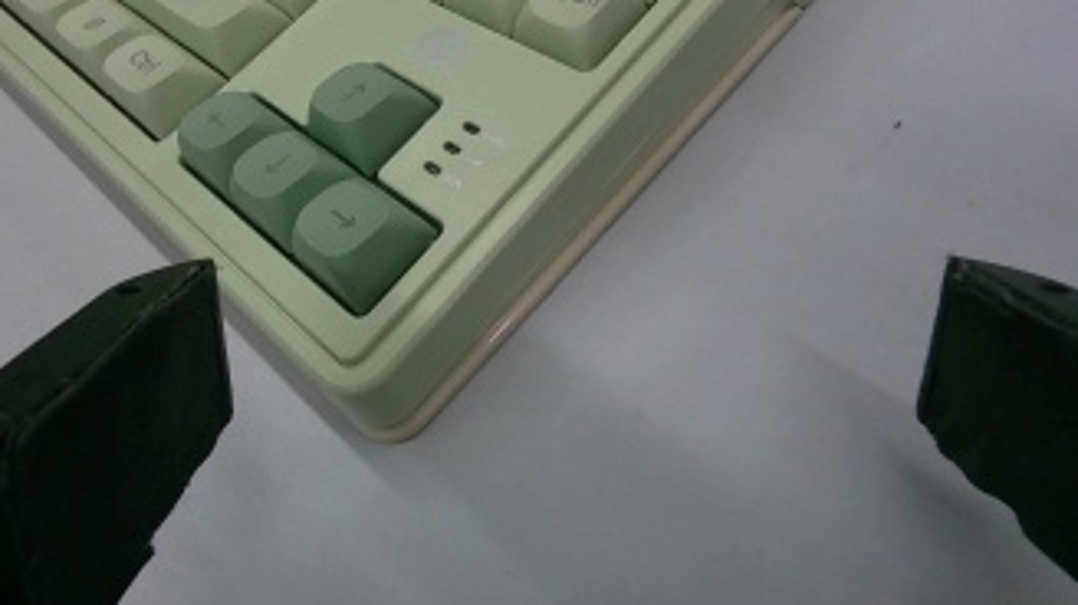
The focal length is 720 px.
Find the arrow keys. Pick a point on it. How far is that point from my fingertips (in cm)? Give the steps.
Where the fingertips would meet: pixel (561, 274), depth ≈ 11.2 cm
Arrow keys: pixel (304, 162), depth ≈ 12.0 cm
Ahead = object depth − fingertip depth = 12.0 − 11.2 = 0.8 cm
Right of the fingertips ≈ -4.3 cm
Down from the fingertips ≈ -1.8 cm
Total distance = √(ahead² + right² + down²) = √(0.8² + (-4.3)² + (-1.8)²) = 4.7 cm
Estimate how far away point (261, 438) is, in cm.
12.6
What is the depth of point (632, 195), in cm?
13.6
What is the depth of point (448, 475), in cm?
11.6
